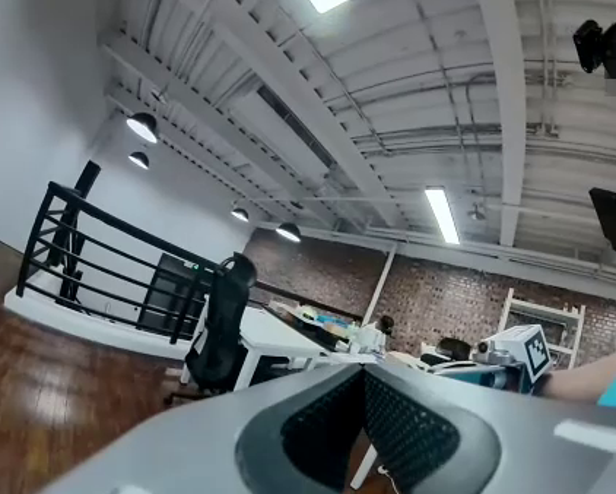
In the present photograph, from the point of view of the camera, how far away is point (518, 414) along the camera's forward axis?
39 millimetres

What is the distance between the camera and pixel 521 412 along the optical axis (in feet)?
0.13

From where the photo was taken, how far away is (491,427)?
40 mm

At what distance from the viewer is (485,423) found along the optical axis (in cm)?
4.2

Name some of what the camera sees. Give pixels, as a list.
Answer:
- chair (222, 325)
